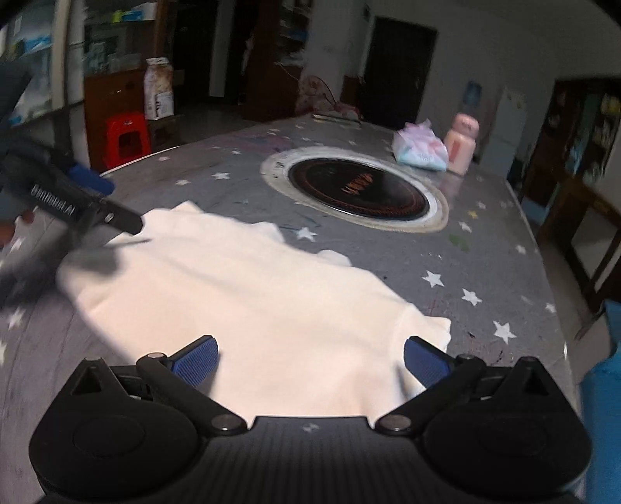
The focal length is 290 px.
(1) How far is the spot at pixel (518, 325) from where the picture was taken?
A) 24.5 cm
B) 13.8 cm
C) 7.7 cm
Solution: A
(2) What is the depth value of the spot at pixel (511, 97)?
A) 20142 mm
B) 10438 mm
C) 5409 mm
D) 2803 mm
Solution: D
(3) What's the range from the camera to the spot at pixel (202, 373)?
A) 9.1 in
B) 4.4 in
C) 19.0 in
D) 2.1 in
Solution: B
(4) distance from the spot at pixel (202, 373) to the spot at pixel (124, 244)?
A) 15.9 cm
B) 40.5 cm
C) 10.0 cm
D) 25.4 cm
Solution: A
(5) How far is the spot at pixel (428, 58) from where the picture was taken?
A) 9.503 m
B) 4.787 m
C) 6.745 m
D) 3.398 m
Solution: D
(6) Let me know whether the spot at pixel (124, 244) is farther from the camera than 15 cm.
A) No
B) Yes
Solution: B
